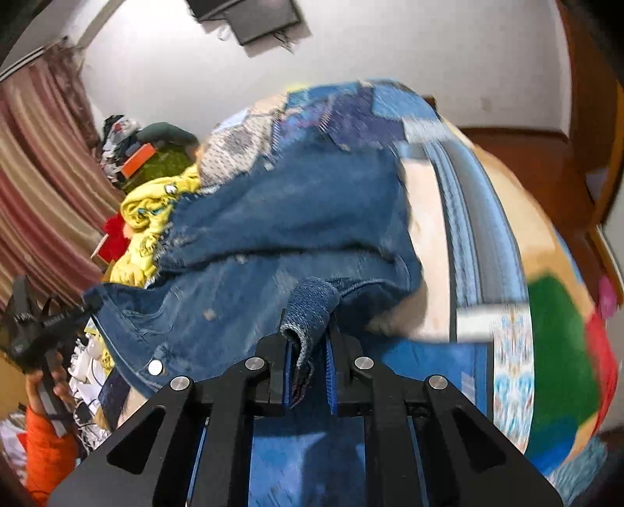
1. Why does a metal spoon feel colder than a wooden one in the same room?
Metal conducts heat away from your hand faster than wood does.
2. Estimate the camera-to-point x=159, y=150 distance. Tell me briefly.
138.1 centimetres from the camera.
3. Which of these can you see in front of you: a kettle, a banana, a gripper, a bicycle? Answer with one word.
Gripper
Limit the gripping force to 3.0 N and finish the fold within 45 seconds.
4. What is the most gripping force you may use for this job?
You may use at most 3.0 N of gripping force.
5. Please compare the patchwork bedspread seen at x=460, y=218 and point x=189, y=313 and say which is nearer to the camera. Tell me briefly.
Closer: the patchwork bedspread seen at x=460, y=218
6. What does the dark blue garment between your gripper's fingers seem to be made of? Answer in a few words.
Blue denim fabric
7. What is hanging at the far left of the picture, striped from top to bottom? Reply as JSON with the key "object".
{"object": "curtain"}
